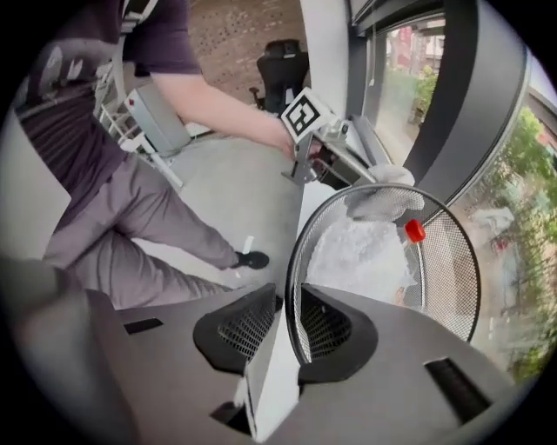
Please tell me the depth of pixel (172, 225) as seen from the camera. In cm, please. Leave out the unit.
30.0
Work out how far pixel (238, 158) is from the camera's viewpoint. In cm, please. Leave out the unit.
128.2
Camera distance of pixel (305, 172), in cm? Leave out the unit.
23.3
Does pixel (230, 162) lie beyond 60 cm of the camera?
yes
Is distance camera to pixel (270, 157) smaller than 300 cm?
yes
